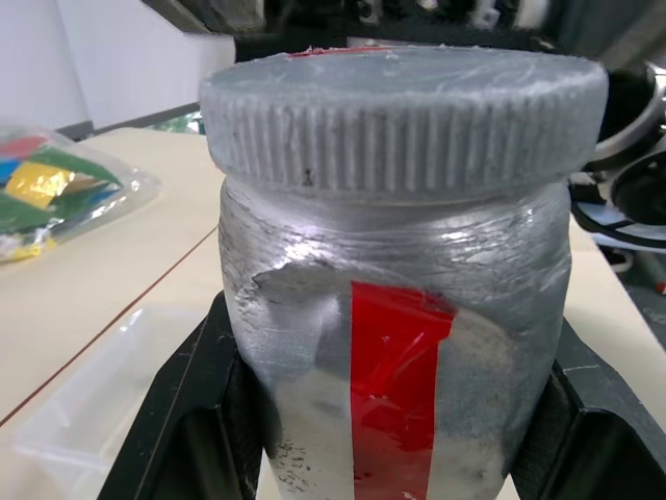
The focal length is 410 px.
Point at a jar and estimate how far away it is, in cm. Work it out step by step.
Pixel: (368, 338)
Endpoints: (223, 273), (568, 273)
Span in pixels = 568 - 223 = 345 px
Real span: about 5.0 cm
Depth = focal length * real span / span in pixels = 410 * 5.0 / 345 = 5.9 cm
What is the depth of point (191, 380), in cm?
6.1
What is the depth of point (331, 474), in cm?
6.6
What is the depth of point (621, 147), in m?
0.23
